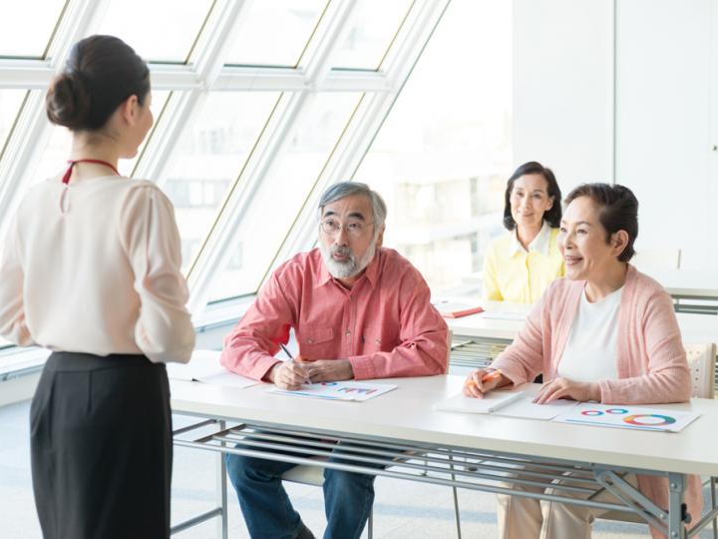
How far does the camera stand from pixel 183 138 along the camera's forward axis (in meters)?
6.93

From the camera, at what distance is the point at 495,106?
1001 centimetres

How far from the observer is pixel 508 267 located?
5.18m

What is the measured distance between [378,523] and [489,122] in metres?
6.47

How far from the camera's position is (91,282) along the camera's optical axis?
2111 millimetres

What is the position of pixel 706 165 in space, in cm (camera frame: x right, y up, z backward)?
(252, 76, -753)

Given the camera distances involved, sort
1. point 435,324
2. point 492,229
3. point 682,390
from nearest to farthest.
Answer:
point 682,390 → point 435,324 → point 492,229

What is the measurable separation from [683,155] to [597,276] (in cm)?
485

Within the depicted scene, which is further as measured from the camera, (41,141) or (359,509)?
(41,141)

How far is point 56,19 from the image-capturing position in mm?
5615

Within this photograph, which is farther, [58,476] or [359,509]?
[359,509]

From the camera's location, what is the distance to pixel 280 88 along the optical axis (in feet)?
24.4

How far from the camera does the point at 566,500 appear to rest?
8.54 ft

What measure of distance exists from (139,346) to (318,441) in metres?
1.30

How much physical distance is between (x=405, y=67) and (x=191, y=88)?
9.73 feet

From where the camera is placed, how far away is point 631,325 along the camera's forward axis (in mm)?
3017

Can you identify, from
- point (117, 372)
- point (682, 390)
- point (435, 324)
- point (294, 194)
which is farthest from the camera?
point (294, 194)

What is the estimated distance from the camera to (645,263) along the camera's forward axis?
238 inches

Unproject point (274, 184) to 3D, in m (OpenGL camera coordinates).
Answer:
(-0.69, 0.70, -8.51)

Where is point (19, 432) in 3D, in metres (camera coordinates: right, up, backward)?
(-1.89, -0.91, -5.75)

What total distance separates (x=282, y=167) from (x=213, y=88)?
178 cm

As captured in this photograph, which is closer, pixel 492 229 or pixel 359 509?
pixel 359 509

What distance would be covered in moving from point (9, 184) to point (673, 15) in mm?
4767
